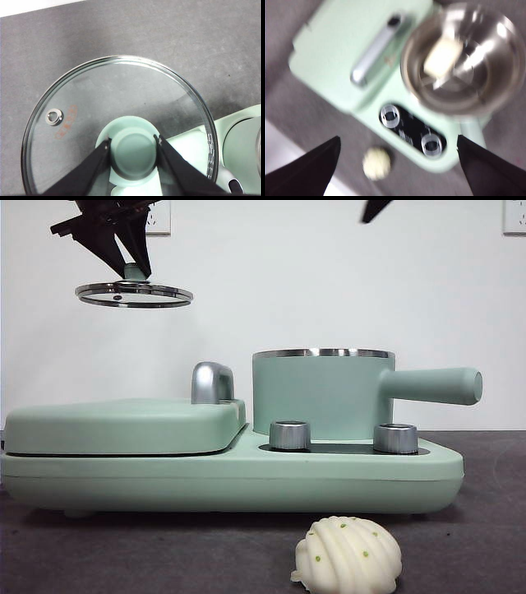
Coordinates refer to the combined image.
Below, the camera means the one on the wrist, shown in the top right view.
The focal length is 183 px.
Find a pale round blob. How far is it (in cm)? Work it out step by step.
Position in the image: (376, 164)
Endpoints: (362, 164), (390, 164)
Span in the image = 390 - 362 = 28 px
True span ~ 5.6 cm
Distance = focal length * true span / span in the image = 183 * 5.6 / 28 = 36.6 cm
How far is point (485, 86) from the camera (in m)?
0.267
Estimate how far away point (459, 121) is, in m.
0.256
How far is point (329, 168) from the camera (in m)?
0.106
